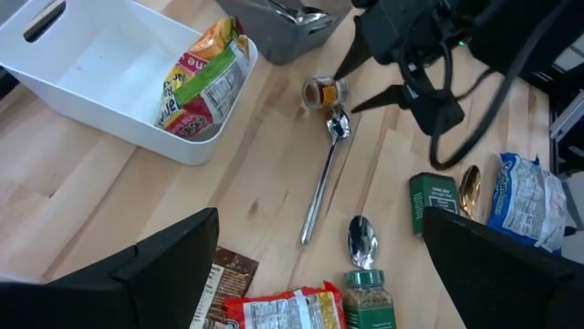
how far left-right is the snack bag @ (203,82) relative to the hand

8.7 cm left

The green-capped spice jar @ (368,302): lateral and vertical shift needed to align the TCP?

6.4 cm right, then 17.5 cm down

how far left-right is the steel spoon @ (363,247) relative to the hand

7.0 cm right

